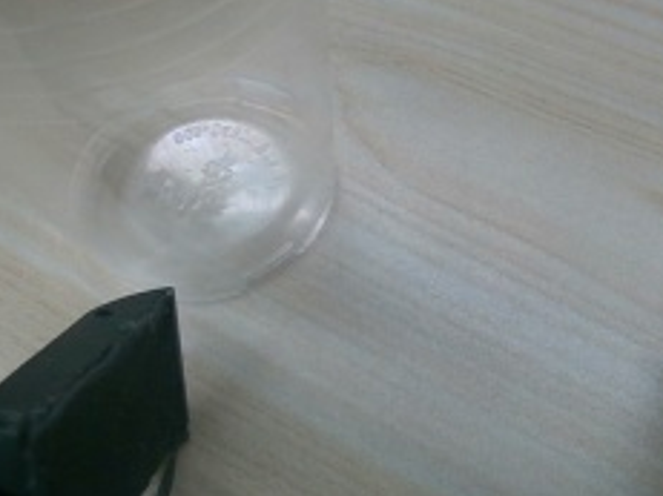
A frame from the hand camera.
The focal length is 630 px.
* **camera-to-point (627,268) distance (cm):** 10.8
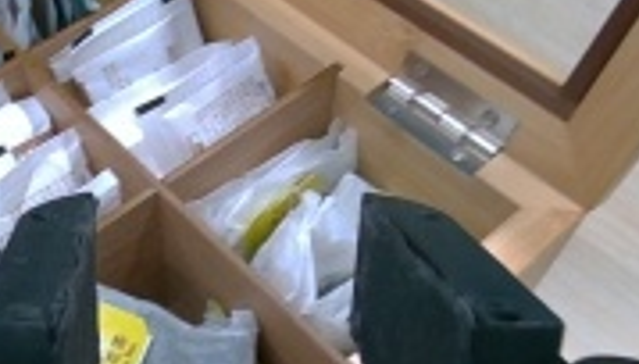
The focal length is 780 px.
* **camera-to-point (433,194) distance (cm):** 24.0
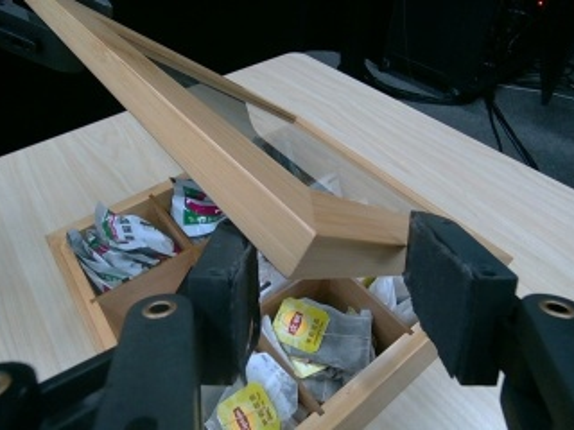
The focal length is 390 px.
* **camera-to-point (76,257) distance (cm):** 27.5
